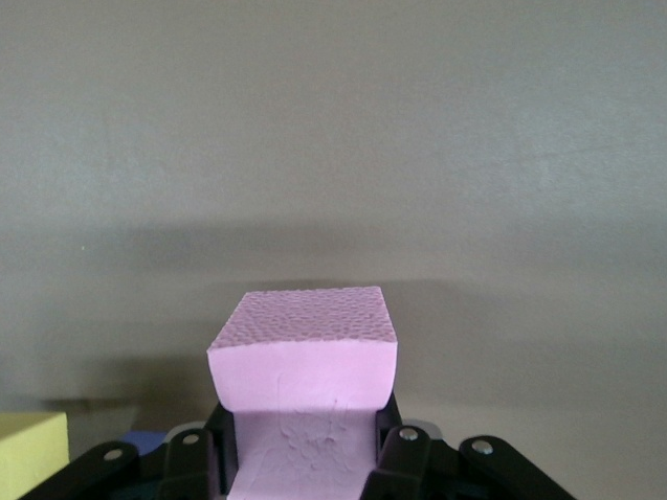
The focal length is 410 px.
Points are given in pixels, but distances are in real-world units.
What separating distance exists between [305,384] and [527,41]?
0.683ft

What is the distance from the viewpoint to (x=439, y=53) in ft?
0.715

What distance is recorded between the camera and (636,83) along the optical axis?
21.0 cm

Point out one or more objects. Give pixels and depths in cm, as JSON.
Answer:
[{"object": "pink block", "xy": [304, 359], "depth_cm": 12.5}]

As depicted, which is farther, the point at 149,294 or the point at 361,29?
the point at 149,294

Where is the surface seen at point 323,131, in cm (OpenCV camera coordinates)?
(-0.6, -6.7, 22.9)

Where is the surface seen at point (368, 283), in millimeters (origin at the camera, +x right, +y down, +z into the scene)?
(20, 20, 237)

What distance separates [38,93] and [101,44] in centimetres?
5.0

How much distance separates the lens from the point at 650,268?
0.220m

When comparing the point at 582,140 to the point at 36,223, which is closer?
the point at 582,140

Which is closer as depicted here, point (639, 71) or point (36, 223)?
point (639, 71)

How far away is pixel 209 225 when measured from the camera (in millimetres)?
242

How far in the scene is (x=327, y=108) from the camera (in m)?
0.227

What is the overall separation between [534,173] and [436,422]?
0.511ft

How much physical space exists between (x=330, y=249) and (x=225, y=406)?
124 millimetres

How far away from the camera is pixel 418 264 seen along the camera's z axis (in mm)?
233

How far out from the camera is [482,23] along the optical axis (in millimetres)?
214

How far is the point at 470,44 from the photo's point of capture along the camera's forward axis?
0.216 metres
